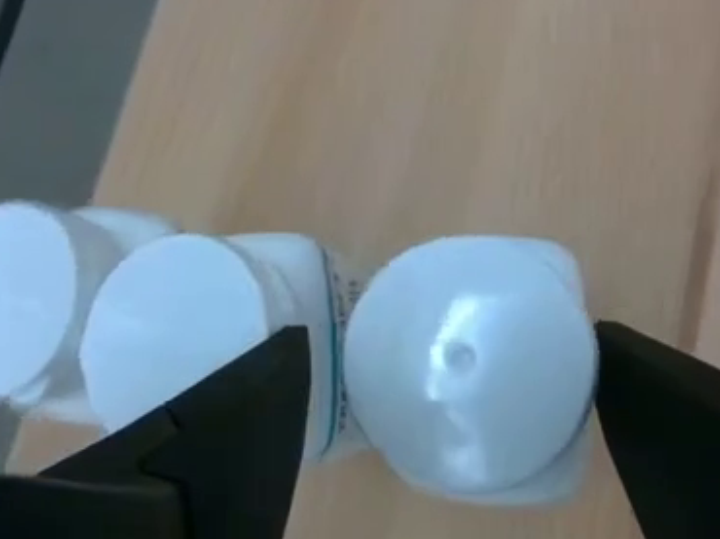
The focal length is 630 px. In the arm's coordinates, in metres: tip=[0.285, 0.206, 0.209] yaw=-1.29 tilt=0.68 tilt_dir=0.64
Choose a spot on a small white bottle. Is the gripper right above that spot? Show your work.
Small white bottle: pixel (462, 374)
Going straight down, the gripper lands at: (447, 354)
Error right in the picture ≈ 0.005 m
Error up in the picture ≈ -0.006 m
Picture right, in the arm's axes = (cos(yaw), sin(yaw)) = (cos(-1.29), sin(-1.29)) = (0.277, -0.961)
Picture up, in the arm's axes = (-sin(yaw), cos(yaw)) = (0.961, 0.277)
Move = error right × picture right + error up × picture up = 0.005 × (0.277, -0.961) + (-0.006) × (0.961, 0.277) = (-0.004, -0.006) m
New position = tip + move = (0.285, 0.206) + (-0.004, -0.006) = (0.281, 0.200) m
Distance to move = √((-0.004)² + (-0.006)²) = 0.007 m
Lined up (within 0.02 m)? 0.007 < 0.02, so yes
